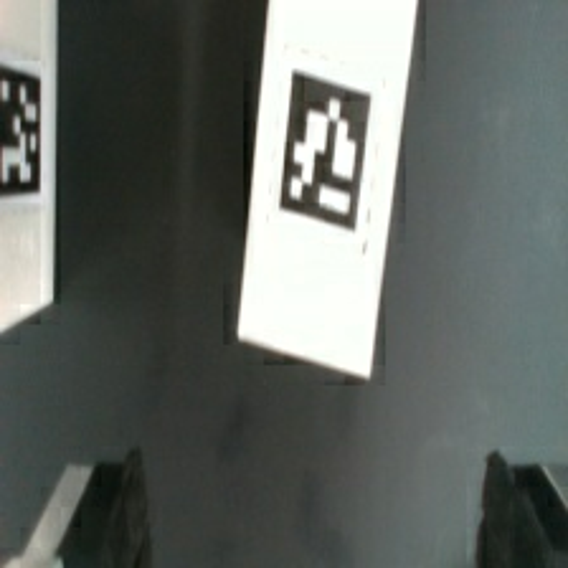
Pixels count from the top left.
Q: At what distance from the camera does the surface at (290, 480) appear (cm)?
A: 14.2
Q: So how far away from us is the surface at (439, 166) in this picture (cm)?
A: 13.5
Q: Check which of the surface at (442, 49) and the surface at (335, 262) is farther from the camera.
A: surface at (442, 49)
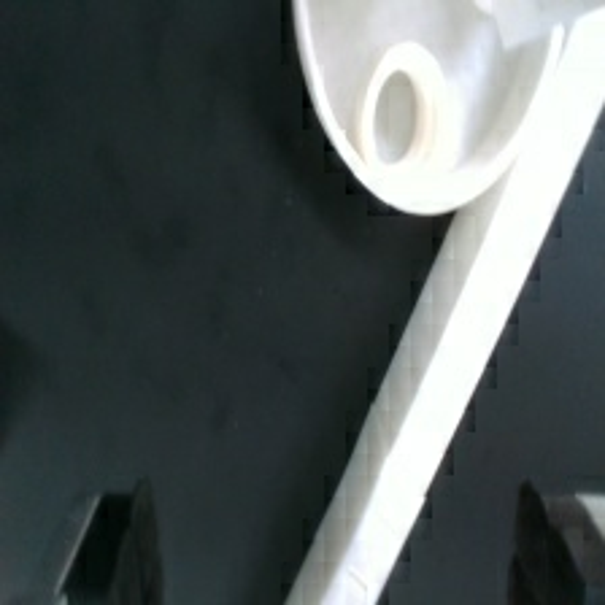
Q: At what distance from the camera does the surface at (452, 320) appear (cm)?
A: 17.6
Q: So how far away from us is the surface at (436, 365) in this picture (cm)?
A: 17.9
